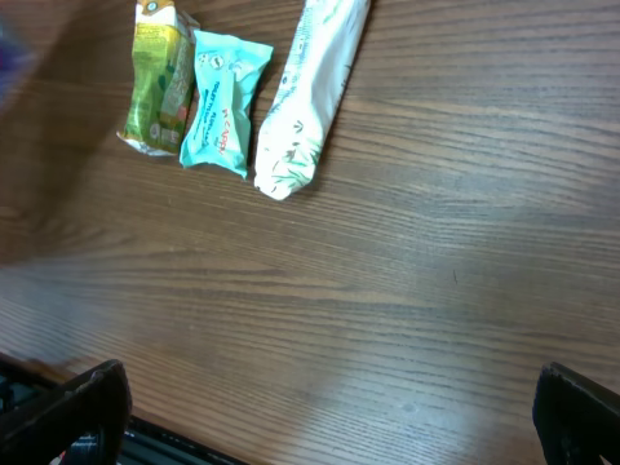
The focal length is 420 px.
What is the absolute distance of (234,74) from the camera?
38.6cm

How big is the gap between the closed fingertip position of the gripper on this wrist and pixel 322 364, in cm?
30.7

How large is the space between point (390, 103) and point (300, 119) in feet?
0.26

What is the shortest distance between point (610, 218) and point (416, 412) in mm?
218

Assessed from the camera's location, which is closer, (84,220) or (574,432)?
(574,432)

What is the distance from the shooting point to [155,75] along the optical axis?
376mm

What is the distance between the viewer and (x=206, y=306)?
438mm

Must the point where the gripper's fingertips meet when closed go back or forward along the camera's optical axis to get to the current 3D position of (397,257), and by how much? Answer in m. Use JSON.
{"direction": "forward", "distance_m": 0.262}

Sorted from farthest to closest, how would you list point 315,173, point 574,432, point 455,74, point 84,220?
1. point 84,220
2. point 315,173
3. point 455,74
4. point 574,432

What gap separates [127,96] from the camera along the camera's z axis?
46.3 cm

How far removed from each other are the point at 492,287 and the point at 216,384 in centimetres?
28.9

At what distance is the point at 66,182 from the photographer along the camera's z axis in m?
0.51

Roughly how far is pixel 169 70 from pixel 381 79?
0.19 meters

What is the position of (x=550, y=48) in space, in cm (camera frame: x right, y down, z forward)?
(18.1, -13.8, 30.3)

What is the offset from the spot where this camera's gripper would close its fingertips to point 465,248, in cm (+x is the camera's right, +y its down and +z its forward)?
(12.2, -2.1, 24.0)

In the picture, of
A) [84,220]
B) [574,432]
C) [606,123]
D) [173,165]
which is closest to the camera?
[574,432]

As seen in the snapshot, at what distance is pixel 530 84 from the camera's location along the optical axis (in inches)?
12.19

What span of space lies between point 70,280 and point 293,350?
11.81 inches

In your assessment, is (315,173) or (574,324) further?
(315,173)

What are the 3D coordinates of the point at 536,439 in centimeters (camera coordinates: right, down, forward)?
(17.9, 16.3, 31.9)

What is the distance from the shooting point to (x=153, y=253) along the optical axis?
1.516ft

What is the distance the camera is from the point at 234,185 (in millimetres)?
417

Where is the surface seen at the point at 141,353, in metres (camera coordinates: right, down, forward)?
(-0.187, 0.135, 0.476)

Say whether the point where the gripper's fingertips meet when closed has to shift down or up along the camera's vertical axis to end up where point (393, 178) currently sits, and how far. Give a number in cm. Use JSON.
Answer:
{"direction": "up", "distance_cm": 8.0}

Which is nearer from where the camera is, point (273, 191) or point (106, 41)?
point (273, 191)

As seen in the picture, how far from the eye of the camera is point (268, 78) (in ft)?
1.30

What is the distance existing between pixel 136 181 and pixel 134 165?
0.056 feet
